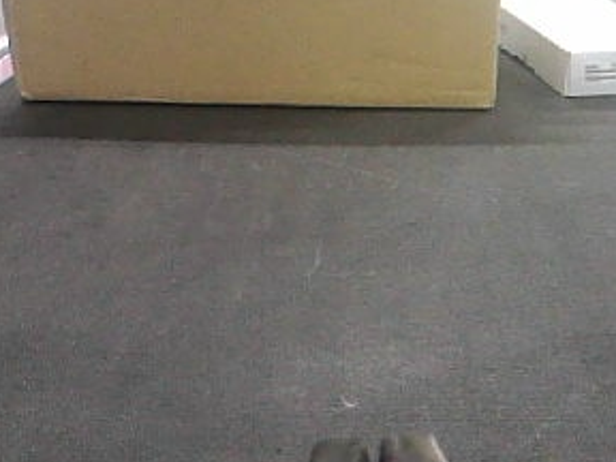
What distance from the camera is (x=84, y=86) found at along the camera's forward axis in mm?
1005

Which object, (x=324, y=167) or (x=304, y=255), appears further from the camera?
(x=324, y=167)

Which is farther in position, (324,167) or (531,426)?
(324,167)

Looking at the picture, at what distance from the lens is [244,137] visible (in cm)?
90.4

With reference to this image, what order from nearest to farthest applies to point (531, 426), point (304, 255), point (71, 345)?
point (531, 426), point (71, 345), point (304, 255)

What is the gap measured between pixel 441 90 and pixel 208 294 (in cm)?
44.5

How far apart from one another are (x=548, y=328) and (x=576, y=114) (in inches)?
17.86

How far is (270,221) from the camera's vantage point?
713 mm

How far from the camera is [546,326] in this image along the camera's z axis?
55.3 cm

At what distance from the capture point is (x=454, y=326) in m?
0.556

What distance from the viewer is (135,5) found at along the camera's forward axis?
96.9cm

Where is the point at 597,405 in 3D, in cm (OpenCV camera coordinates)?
(13.2, 8.0, 47.4)

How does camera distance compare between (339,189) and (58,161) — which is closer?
(339,189)

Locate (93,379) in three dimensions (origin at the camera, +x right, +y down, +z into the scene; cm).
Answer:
(-10.2, 7.1, 51.2)

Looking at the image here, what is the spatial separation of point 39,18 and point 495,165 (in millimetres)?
446

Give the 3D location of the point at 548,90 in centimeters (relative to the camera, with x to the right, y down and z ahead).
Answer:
(24.2, -14.1, 104.7)

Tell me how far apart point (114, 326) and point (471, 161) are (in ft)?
1.214

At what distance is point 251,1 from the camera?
3.140 ft

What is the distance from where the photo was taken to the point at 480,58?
0.960 meters

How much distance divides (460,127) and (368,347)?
1.412 ft

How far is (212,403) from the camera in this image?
1.596 feet

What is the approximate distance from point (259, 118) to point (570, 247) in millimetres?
387

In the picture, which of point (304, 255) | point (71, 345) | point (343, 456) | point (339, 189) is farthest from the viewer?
point (339, 189)
